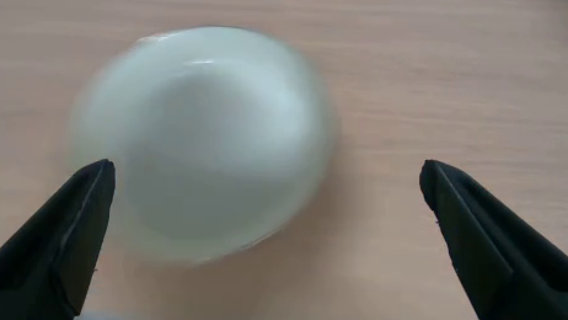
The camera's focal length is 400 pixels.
| the small bowl at [205, 138] vs the point at [368, 25] nearer | the small bowl at [205, 138] |
| measured depth of the point at [85, 101] | 28.7 centimeters |
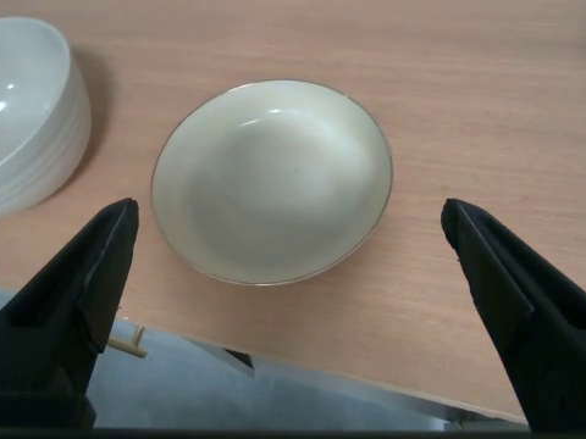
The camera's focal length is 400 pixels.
| the point at [169, 304] vs the point at [149, 68] nearer | the point at [169, 304] |
| measured depth of the shallow bowl at [270, 181] | 28.8 centimeters |
